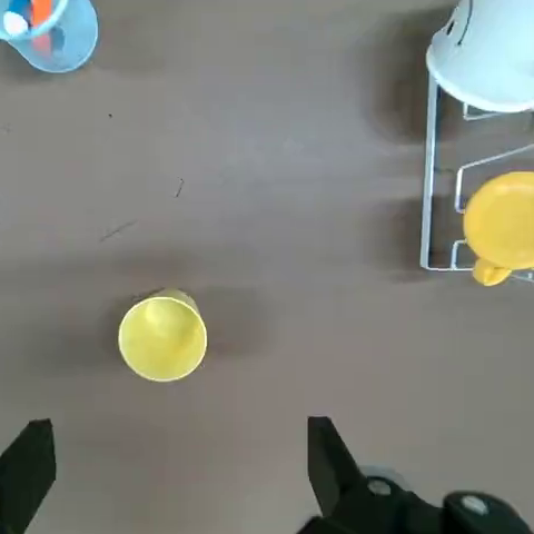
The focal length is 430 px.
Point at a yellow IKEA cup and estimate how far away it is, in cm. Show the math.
Location: (164, 330)
Edges: (123, 358), (201, 319)
Size in the image = sqrt((201 - 123)**2 + (358 - 319)**2) = 87 px
True size ~ 7.8 cm
Distance = focal length * true size / size in the image = 430 * 7.8 / 87 = 38.6 cm
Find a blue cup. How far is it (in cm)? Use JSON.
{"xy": [71, 25], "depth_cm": 35.0}
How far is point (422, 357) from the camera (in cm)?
45.2
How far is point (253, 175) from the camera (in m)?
0.425
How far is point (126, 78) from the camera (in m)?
0.412
